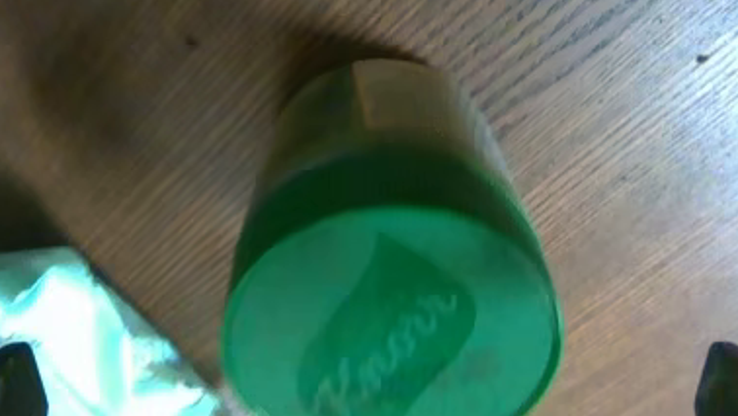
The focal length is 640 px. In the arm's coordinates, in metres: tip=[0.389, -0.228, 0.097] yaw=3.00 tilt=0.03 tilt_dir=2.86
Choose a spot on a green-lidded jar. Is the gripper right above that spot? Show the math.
Green-lidded jar: pixel (391, 342)
Where the gripper would land: (371, 284)
Offset right in the image ≈ 0.004 m
Offset up in the image ≈ -0.015 m
Image right, in the arm's axes = (cos(yaw), sin(yaw)) = (cos(3.00), sin(3.00)) = (-0.990, 0.141)
Image up, in the arm's axes = (-sin(yaw), cos(yaw)) = (-0.141, -0.990)
Move = offset right × image right + offset up × image up = 0.004 × (-0.990, 0.141) + (-0.015) × (-0.141, -0.990) = (-0.002, 0.015) m
New position = tip + move = (0.389, -0.228) + (-0.002, 0.015) = (0.387, -0.213) m
Distance to move = √((-0.002)² + 0.015²) = 0.015 m
Lined up (within 0.02 m)? 0.015 < 0.02, so yes
